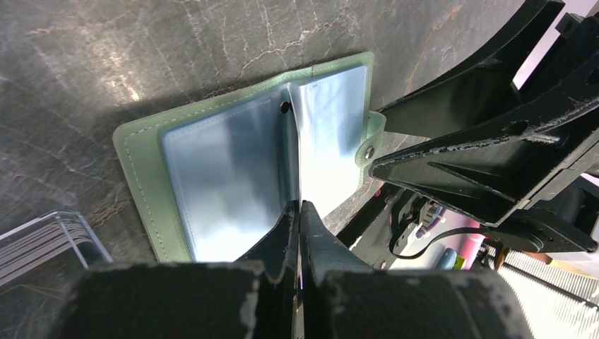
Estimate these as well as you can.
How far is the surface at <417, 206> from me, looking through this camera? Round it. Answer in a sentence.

The surface at <417, 206> is at a depth of 35 cm.

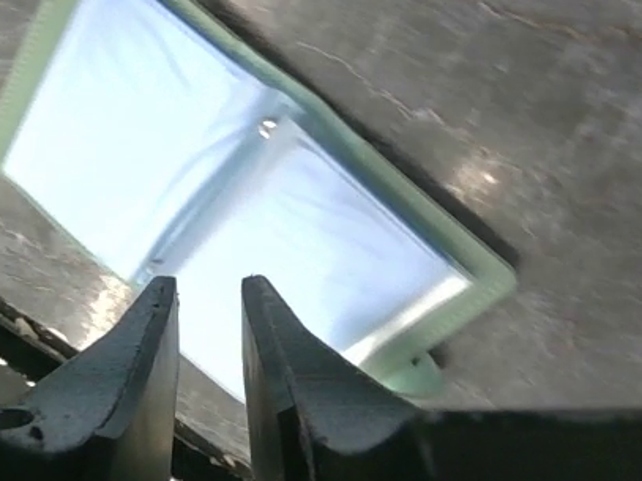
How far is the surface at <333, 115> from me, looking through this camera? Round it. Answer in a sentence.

The surface at <333, 115> is at a depth of 19 cm.

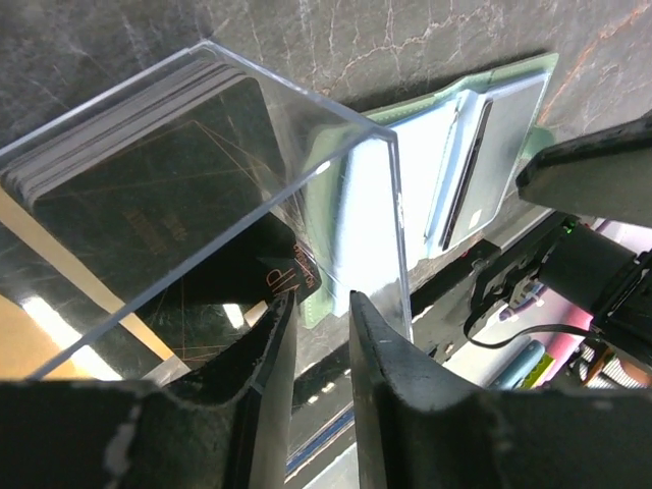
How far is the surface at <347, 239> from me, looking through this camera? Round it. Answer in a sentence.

The surface at <347, 239> is at a depth of 19 cm.

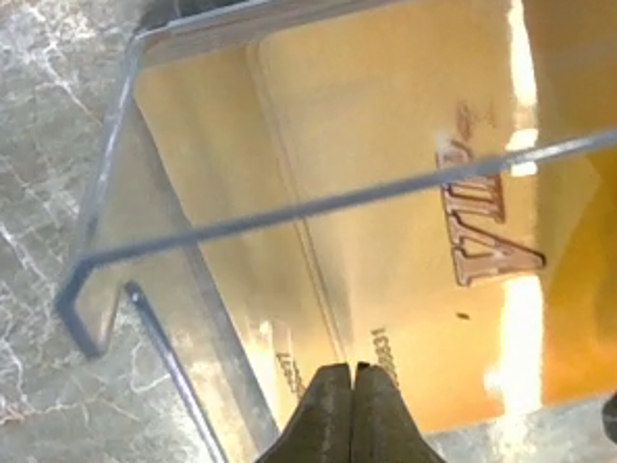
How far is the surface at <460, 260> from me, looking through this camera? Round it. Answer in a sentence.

The surface at <460, 260> is at a depth of 15 cm.

